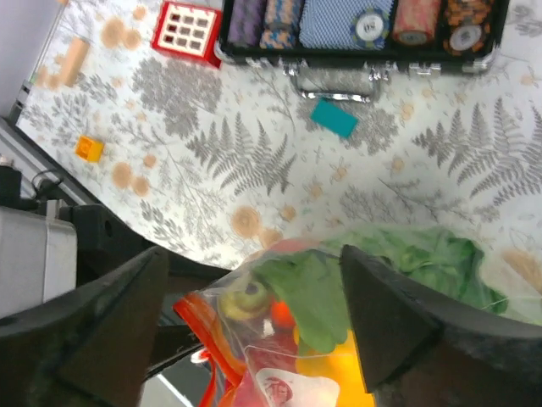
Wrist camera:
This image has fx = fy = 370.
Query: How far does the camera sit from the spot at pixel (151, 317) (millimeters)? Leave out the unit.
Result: 124
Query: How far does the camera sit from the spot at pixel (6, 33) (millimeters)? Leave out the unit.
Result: 608
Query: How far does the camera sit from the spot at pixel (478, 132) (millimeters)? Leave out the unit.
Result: 378
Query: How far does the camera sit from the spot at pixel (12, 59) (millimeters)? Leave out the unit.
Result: 638
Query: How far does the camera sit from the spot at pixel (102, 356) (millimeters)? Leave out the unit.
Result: 85
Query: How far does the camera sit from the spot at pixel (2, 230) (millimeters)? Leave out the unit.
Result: 89
